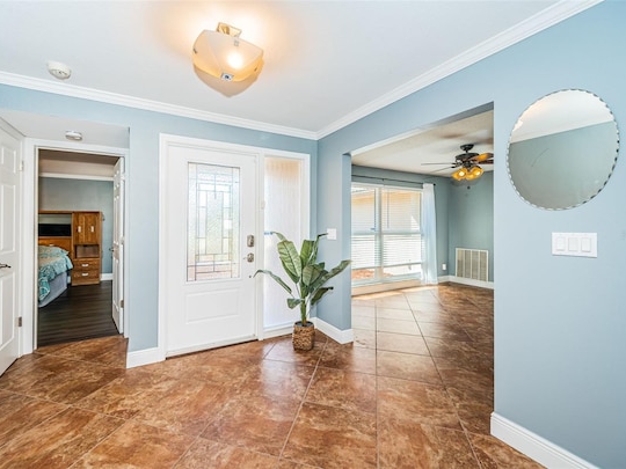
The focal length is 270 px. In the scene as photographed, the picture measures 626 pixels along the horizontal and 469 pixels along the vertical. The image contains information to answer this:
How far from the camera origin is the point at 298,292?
10.9 feet

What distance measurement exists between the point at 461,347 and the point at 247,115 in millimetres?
3346

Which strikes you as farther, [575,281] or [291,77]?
[291,77]

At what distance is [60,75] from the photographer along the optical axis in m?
1.89

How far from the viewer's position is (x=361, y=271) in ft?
18.1

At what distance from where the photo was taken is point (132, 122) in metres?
2.35

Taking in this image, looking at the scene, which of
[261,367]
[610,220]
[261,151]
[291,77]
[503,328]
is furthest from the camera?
[261,151]

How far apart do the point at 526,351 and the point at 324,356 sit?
1.65 m

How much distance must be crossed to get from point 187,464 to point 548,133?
8.60ft

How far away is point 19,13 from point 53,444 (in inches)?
96.3

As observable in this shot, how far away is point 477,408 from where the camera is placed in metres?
2.03

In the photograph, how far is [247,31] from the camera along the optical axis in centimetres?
156

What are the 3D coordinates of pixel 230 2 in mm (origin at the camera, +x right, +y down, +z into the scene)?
(-427, -1175, 1349)

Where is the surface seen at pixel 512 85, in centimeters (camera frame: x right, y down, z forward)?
(116, -88, 171)

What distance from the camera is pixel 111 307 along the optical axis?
13.7 ft

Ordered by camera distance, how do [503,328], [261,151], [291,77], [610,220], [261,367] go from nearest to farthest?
[610,220]
[503,328]
[291,77]
[261,367]
[261,151]

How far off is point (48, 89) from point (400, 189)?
5.55m

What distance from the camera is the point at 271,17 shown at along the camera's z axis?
1472 mm

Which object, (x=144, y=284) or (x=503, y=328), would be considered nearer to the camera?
(x=503, y=328)

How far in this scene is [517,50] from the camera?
66.4 inches

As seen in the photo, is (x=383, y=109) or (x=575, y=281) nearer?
(x=575, y=281)

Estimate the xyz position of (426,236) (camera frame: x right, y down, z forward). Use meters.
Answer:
(2.44, 0.05, 6.26)

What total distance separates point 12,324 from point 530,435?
13.4 feet
